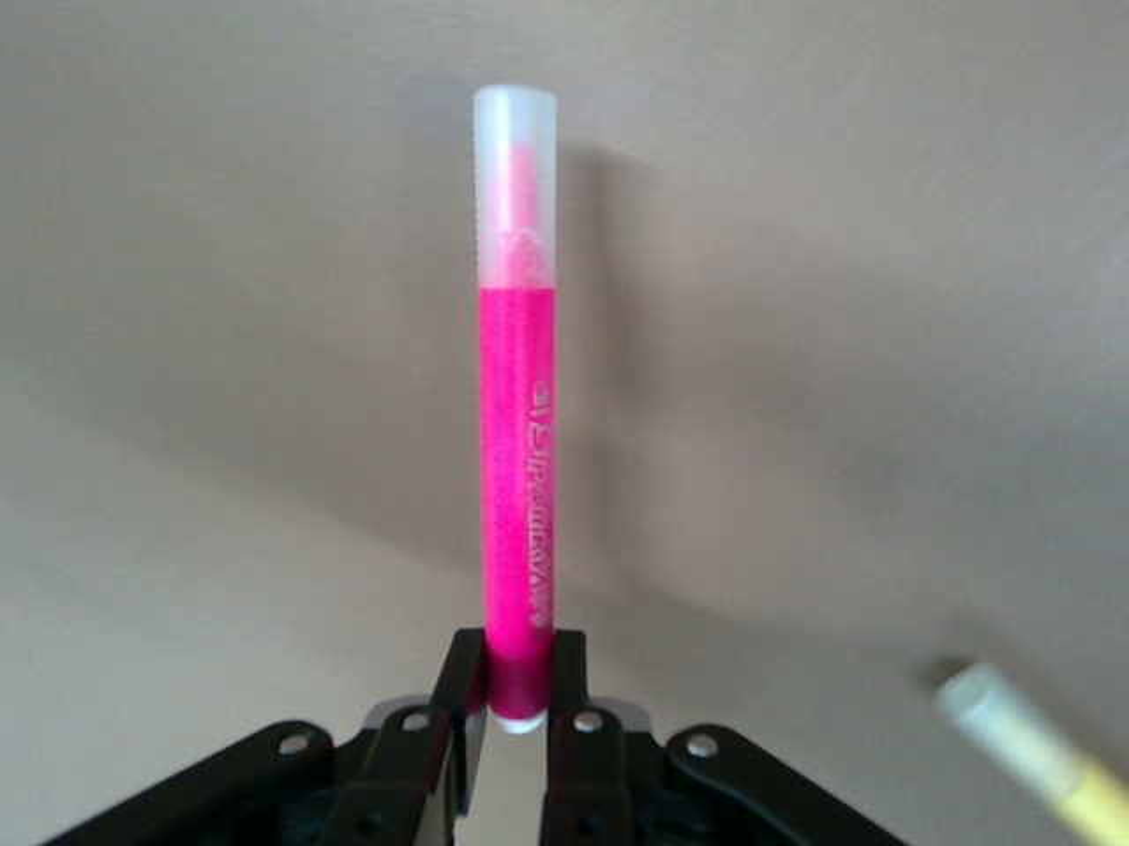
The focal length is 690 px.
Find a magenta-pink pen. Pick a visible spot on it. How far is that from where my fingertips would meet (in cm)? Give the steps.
Where the fingertips would meet: at (523, 674), depth ≈ 16.4 cm
Magenta-pink pen: at (515, 118), depth ≈ 11.9 cm
Forward = object depth - fingertip depth = 11.9 - 16.4 = -4.5 cm
Right of the fingertips ≈ 0.2 cm
Down from the fingertips ≈ -11.3 cm
Straight-line distance = √(forward² + right² + down²) = √((-4.5)² + 0.2² + (-11.3)²) = 12.2 cm
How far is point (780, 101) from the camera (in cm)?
14.3
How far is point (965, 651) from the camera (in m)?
0.18
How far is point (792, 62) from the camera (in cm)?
14.0
